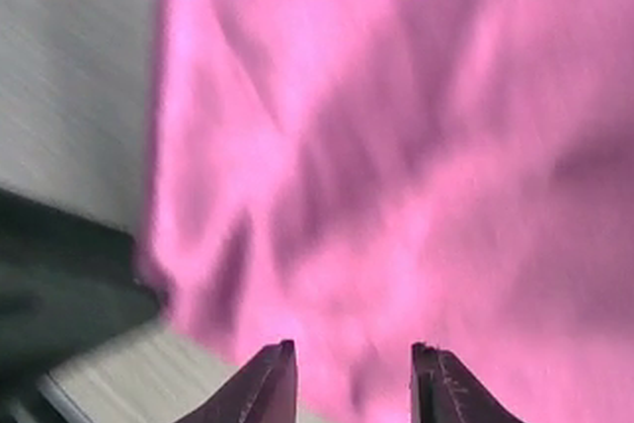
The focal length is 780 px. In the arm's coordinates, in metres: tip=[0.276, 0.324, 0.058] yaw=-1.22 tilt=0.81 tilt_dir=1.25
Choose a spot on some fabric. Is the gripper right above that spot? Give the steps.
Fabric: at (591, 93)
Spot straight below the gripper: (473, 292)
Offset right in the picture ≈ 0.023 m
Offset up in the picture ≈ 0.049 m
Picture right, in the arm's axes = (cos(yaw), sin(yaw)) = (cos(-1.22), sin(-1.22)) = (0.344, -0.939)
Picture up, in the arm's axes = (-sin(yaw), cos(yaw)) = (0.939, 0.344)
Move = offset right × picture right + offset up × picture up = 0.023 × (0.344, -0.939) + 0.049 × (0.939, 0.344) = (0.054, -0.005) m
New position = tip + move = (0.276, 0.324) + (0.054, -0.005) = (0.330, 0.319) m
Distance to move = √(0.054² + (-0.005)²) = 0.054 m
Lined up (within 0.02 m)? 0.054 ≥ 0.02, so no
